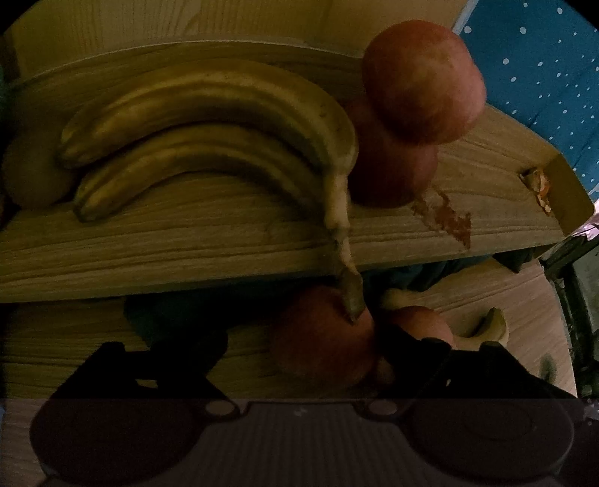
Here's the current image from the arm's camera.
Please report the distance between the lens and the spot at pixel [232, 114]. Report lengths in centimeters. About 11.3cm
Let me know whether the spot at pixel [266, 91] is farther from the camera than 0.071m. Yes
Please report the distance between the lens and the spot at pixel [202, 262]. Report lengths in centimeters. About 12.5cm
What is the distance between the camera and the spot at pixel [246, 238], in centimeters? About 13.6cm
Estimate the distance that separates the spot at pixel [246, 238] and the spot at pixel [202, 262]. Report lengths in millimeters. About 25mm
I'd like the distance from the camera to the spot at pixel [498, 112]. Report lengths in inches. About 7.4in
